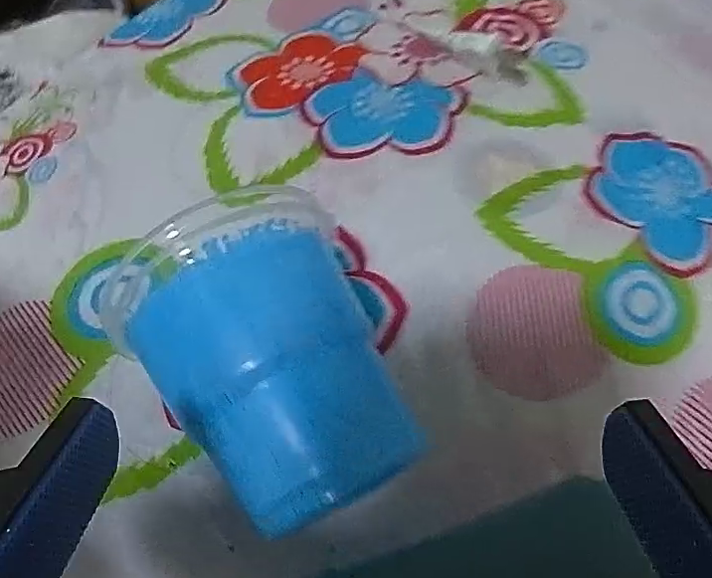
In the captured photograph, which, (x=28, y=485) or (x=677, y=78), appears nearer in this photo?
(x=28, y=485)

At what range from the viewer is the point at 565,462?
7.31 inches

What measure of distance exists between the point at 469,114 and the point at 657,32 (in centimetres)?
15.8

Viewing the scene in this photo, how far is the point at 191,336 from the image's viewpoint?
0.149m

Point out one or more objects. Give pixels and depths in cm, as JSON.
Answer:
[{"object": "blue cup", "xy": [266, 360], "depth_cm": 14.5}]

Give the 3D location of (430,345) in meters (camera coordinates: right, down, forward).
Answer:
(0.026, 0.020, 0.212)

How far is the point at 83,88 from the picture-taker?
0.999 feet

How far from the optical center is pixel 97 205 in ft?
0.837

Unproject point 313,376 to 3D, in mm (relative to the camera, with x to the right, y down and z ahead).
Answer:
(-10, 21, 147)

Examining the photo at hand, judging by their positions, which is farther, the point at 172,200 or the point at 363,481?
the point at 172,200

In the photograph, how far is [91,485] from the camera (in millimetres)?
103

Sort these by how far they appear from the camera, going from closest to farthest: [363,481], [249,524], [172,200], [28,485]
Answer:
[28,485]
[363,481]
[249,524]
[172,200]

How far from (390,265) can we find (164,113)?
0.475 ft

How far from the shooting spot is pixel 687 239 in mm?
233

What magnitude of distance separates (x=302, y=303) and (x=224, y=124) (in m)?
0.160

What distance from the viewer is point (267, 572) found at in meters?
0.171

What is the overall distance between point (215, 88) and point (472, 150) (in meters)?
0.136

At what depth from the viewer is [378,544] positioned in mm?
175
